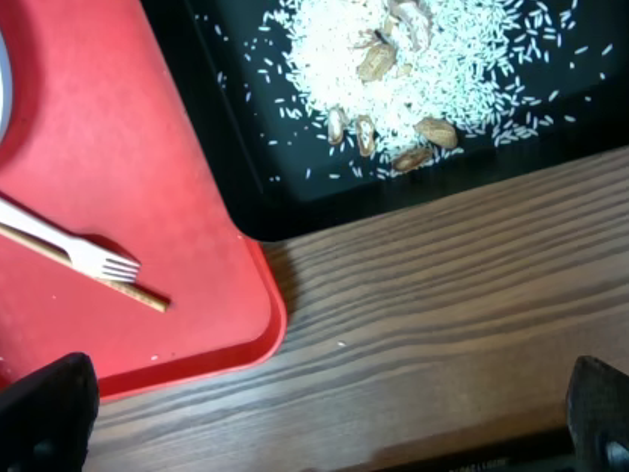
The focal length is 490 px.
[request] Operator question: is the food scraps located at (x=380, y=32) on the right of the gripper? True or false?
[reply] True.
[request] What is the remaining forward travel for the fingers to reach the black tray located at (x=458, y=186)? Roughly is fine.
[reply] 193 millimetres.
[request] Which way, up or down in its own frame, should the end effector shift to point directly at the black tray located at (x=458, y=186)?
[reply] Down.
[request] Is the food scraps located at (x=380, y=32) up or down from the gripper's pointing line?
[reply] Up.
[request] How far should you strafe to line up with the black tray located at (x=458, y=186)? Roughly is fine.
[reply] 73 millimetres to the right.
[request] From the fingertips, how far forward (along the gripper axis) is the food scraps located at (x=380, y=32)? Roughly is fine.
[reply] 229 millimetres.
